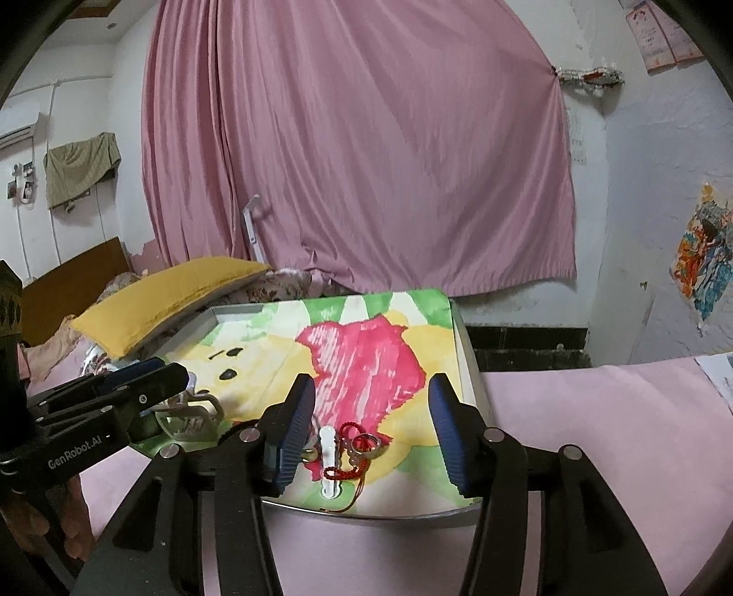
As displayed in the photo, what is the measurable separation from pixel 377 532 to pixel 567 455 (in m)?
0.125

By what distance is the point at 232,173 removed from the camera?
4.033ft

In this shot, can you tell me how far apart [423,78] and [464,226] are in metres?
0.667

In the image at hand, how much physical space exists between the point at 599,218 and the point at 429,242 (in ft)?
2.815

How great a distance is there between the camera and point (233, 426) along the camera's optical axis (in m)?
0.202

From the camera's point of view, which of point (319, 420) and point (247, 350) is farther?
point (247, 350)

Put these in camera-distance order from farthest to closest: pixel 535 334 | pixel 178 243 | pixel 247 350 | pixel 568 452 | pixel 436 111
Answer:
pixel 178 243 → pixel 535 334 → pixel 436 111 → pixel 247 350 → pixel 568 452

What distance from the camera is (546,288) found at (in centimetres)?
115.8

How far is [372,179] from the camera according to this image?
1.117 metres

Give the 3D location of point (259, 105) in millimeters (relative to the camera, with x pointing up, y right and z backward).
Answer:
(1008, -540, -1052)

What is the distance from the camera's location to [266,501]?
0.427ft

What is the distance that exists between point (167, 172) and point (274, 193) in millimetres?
853

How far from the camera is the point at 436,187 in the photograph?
3.470 feet

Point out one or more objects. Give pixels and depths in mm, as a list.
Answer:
- pink bedsheet [595, 412]: 170 mm
- tray [465, 357]: 240 mm
- white clip [329, 458]: 175 mm

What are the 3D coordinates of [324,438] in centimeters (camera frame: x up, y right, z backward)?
(-9.3, -3.2, -18.7)

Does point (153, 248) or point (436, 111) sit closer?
point (436, 111)

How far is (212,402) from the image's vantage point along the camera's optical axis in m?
0.203

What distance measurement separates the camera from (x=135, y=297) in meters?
0.554
